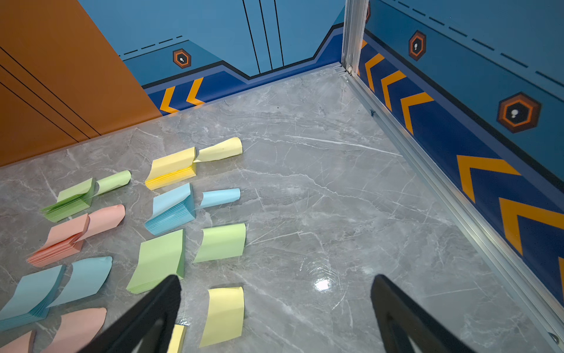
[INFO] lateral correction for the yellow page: Left.
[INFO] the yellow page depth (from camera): 275 millimetres.
